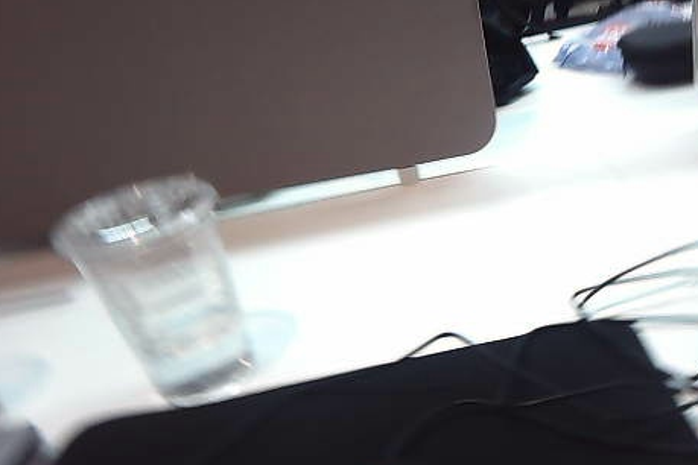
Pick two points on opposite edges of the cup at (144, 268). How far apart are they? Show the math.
True size ≈ 14.4 cm
Edges: (127, 185), (174, 403)
Size in pixels = √((174 − 127)² + (403 − 185)²) = 223 px
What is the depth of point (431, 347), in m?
0.44
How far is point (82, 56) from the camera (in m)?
0.66
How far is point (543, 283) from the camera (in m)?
0.48
